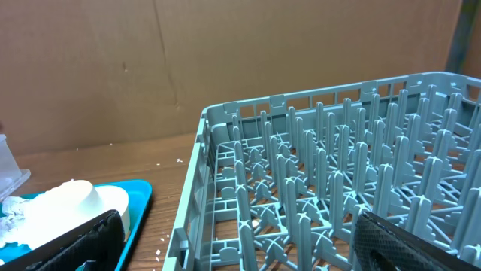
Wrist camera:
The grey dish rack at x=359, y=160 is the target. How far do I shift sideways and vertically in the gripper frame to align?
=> 15.6 cm to the right, 9.0 cm down
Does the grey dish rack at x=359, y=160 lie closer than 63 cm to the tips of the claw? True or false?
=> true
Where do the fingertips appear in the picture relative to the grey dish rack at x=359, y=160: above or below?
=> below
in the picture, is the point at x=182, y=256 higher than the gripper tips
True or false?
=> false
